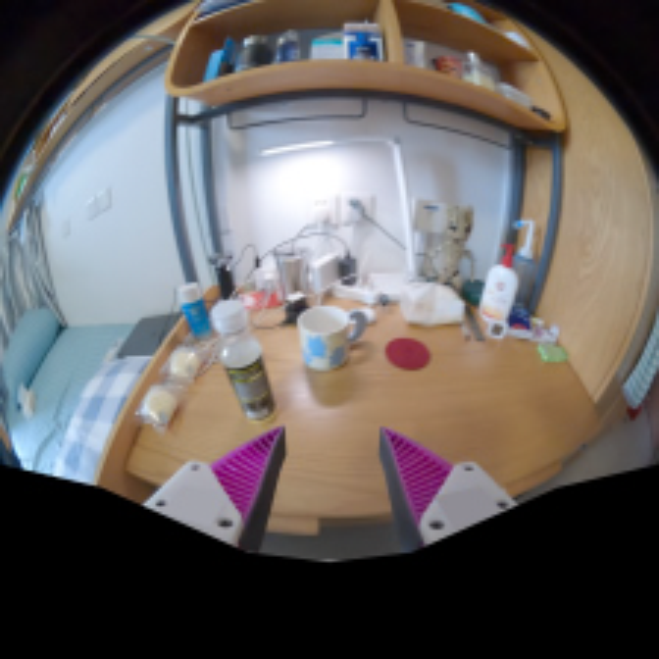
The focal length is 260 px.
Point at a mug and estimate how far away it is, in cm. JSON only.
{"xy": [328, 339], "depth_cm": 40.1}
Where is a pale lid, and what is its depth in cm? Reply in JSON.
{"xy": [230, 316], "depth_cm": 24.5}
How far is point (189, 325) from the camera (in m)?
0.488
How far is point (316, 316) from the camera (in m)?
0.459
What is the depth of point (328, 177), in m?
0.578
